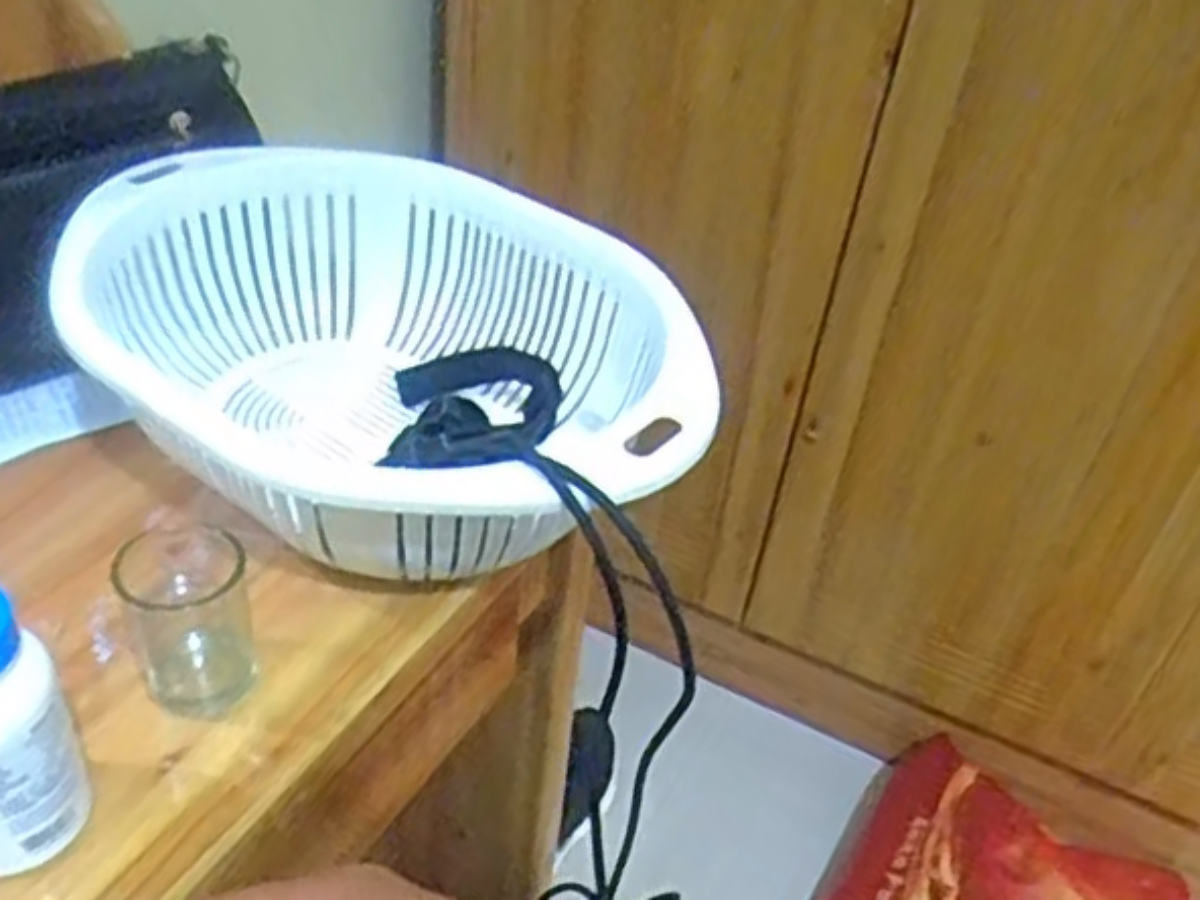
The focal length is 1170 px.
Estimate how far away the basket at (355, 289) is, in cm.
58.3
